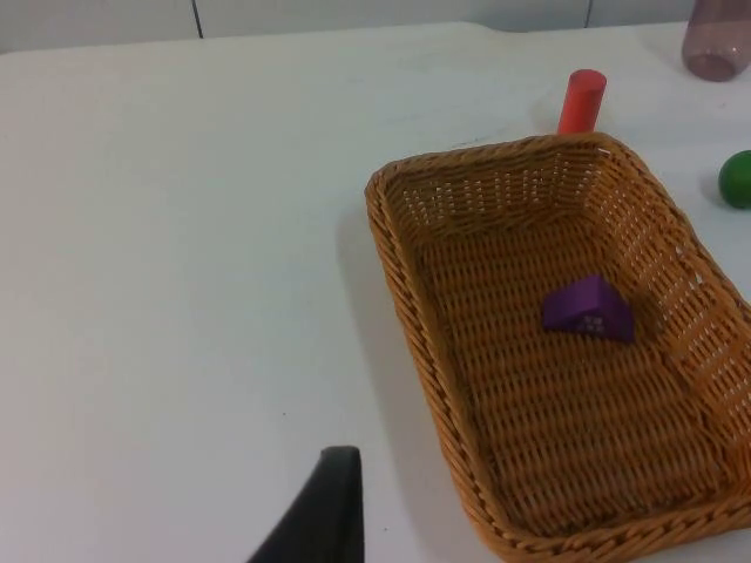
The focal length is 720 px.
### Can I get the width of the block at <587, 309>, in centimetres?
~4.1 cm

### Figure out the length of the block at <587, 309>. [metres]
~0.058 m

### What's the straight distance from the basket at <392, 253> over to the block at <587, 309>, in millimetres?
~133 mm

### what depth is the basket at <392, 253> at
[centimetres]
~47.1 cm

